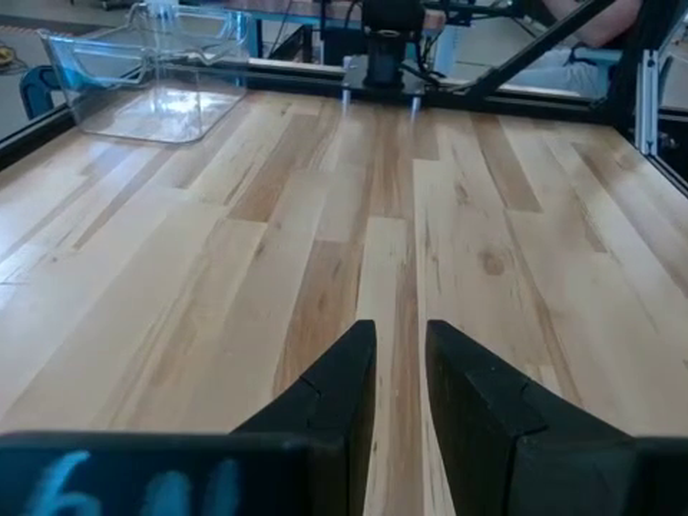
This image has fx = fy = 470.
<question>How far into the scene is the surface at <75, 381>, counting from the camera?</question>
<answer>approximately 27.1 cm</answer>
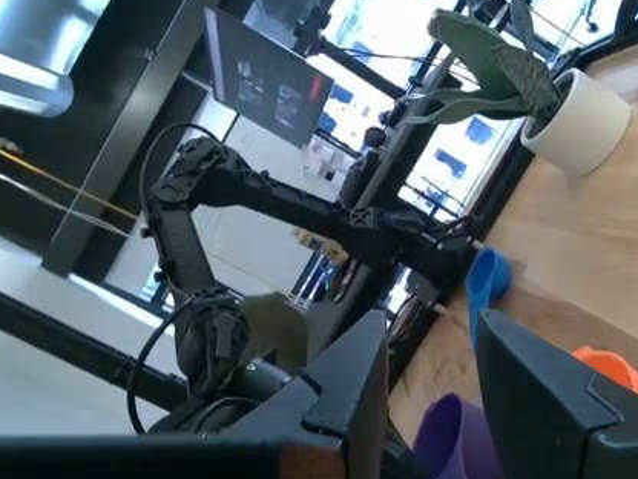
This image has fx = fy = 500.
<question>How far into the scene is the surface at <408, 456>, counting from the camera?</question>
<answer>approximately 42.4 cm</answer>
